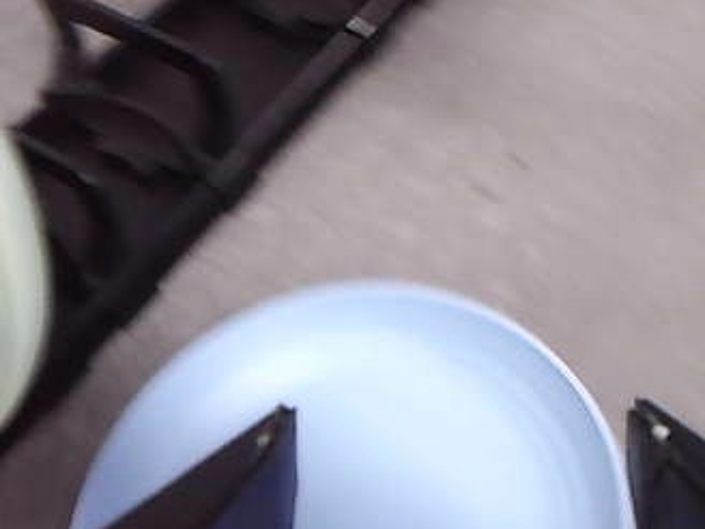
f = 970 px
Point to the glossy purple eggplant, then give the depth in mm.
Glossy purple eggplant not found.
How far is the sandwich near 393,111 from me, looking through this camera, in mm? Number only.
Not in view.
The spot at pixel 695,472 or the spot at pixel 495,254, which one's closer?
spot at pixel 695,472
